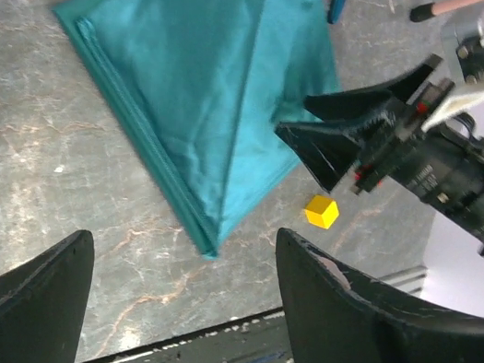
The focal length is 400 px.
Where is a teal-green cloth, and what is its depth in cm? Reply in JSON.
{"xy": [202, 40], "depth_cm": 30.9}
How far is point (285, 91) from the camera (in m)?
0.39
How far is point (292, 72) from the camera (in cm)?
38.5
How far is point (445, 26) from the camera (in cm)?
24.4
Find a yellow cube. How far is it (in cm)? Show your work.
Location: (321, 210)
Endpoints: (312, 223), (332, 199)
Size in pixels = √((332 - 312)² + (223 - 199)²) = 31 px
Actual size ≈ 3.6 cm
Depth = focal length × actual size / size in pixels = 400 × 3.6 / 31 = 46.5 cm
